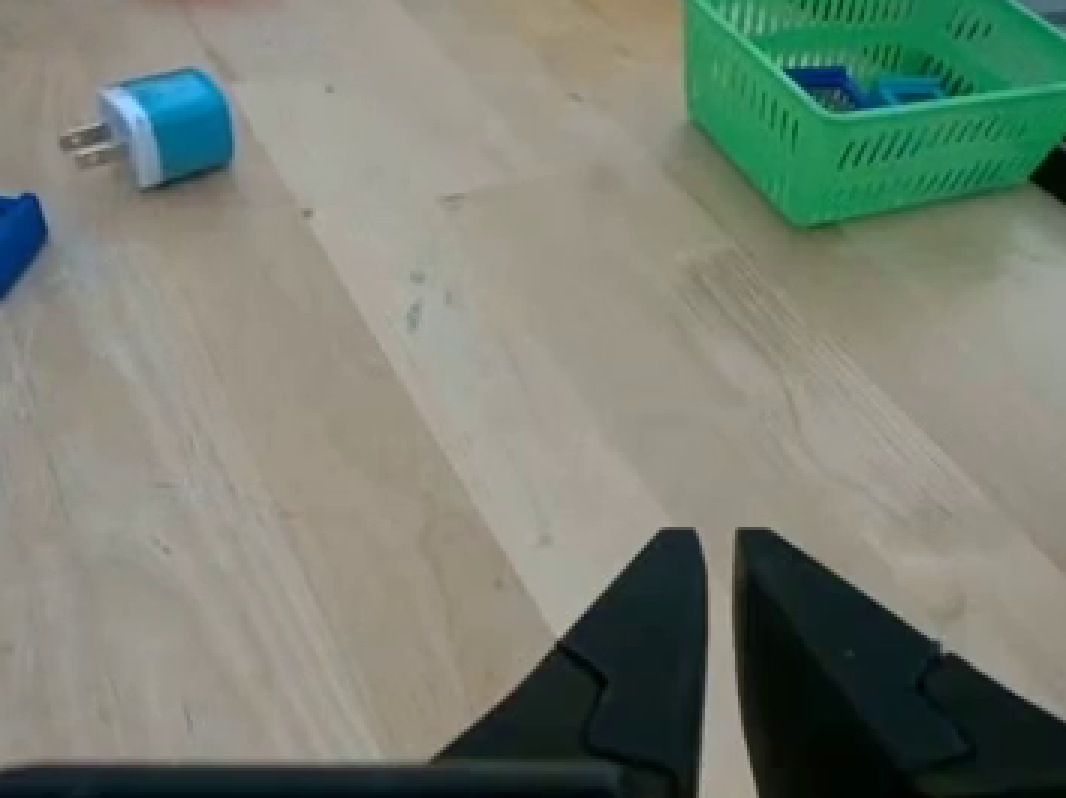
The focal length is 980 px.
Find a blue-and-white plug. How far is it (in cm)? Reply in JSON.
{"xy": [164, 127], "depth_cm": 32.1}
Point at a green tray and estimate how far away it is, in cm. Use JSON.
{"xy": [871, 16], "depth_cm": 44.2}
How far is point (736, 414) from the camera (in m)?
0.303
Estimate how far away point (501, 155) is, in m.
0.381
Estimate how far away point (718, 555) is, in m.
0.264
